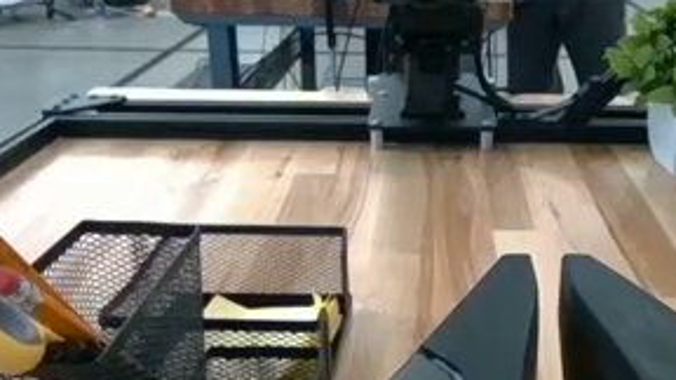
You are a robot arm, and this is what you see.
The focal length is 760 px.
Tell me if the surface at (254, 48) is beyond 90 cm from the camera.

Yes

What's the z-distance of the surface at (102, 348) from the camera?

29.4 cm

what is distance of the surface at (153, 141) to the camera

78.9 cm

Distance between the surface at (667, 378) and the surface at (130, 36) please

503.1 cm

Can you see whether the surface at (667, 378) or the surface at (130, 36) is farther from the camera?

The surface at (130, 36)

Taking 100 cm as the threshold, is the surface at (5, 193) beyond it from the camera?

No

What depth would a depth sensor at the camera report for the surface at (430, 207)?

60.8 cm

